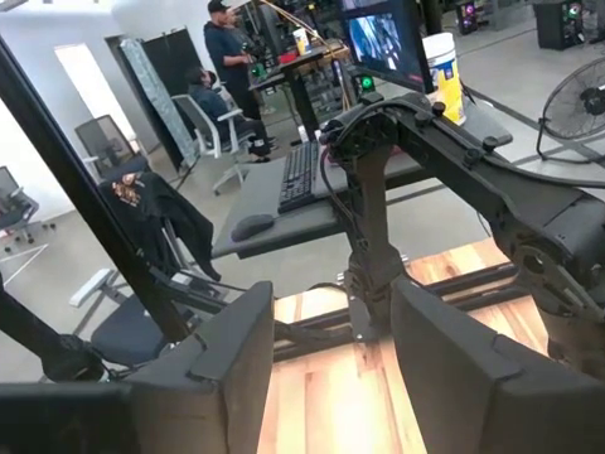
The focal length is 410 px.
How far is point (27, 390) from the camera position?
0.03 m

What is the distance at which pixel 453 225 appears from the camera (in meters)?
2.48

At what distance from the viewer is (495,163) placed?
366 millimetres

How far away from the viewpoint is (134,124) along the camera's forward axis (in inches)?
205.90

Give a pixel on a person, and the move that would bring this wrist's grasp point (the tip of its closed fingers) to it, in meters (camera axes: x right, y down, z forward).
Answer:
[228,38], offset (-0.716, -1.821, 3.782)

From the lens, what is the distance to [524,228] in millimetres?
330

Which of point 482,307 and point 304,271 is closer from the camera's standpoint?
point 482,307

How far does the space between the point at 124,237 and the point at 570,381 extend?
2.160ft

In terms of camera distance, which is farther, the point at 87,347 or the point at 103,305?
the point at 103,305

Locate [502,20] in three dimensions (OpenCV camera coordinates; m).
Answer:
(3.019, -3.114, 6.183)

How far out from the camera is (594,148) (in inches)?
105.69

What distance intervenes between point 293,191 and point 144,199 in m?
0.85

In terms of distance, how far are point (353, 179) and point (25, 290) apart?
446.9 centimetres

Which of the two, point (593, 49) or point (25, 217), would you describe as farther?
point (25, 217)

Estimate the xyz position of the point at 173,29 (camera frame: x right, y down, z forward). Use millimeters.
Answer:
(-1609, -2453, 5041)

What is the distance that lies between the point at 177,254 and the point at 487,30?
6.63 meters

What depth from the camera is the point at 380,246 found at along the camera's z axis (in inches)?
24.78

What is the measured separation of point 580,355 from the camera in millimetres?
350
